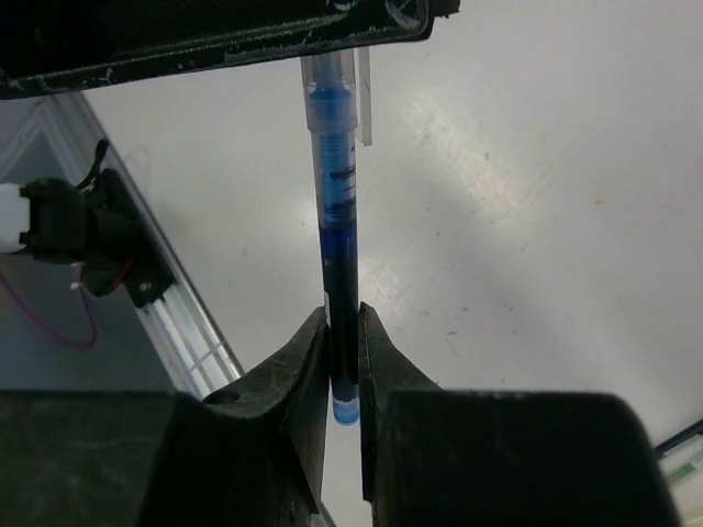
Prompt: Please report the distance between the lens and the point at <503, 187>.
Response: ~40.7 centimeters

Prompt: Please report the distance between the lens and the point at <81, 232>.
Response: ~46.7 centimeters

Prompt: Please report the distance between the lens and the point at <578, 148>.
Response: ~38.4 centimeters

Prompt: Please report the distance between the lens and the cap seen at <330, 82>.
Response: ~8.4 centimeters

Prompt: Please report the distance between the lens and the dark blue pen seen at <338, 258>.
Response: ~10.7 centimeters

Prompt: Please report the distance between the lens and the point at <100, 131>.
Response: ~62.1 centimeters

